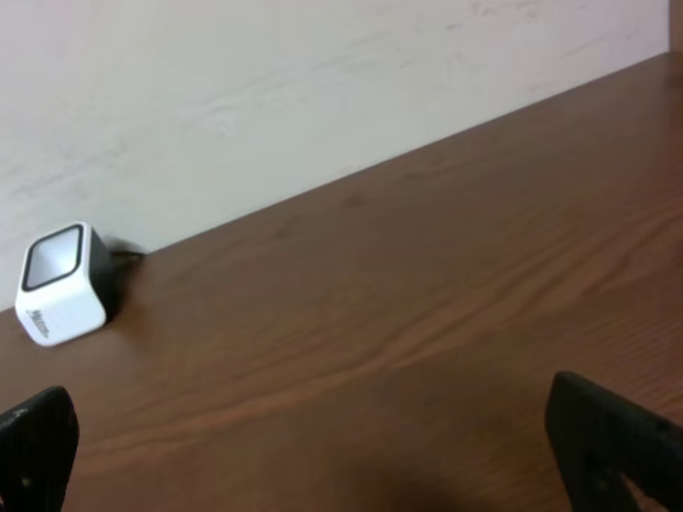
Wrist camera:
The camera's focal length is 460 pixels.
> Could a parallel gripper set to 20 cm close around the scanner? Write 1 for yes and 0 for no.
1
